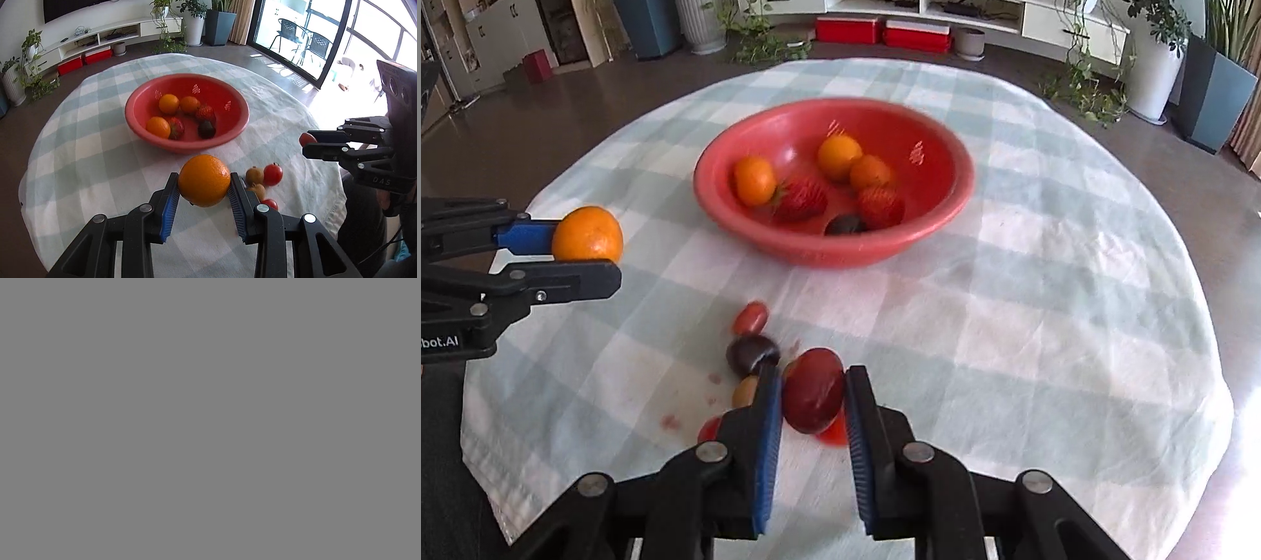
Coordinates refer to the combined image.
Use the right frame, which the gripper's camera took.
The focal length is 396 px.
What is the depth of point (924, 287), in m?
0.25
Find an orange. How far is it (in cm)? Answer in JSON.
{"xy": [587, 233], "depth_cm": 15.6}
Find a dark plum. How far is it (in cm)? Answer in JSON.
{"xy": [751, 350], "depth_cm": 21.3}
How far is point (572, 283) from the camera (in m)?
0.14
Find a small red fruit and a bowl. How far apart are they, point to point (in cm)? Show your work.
Small red fruit: at (751, 317), depth ≈ 23.7 cm
Bowl: at (952, 211), depth ≈ 21.5 cm
Gap across the image ≈ 13.3 cm
Depth gap = 23.7 - 21.5 = 2.2 cm
Distance = √(gap across the image² + depth gap²) = √(13.3² + 2.2²) = 13.5 cm
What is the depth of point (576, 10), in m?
2.06
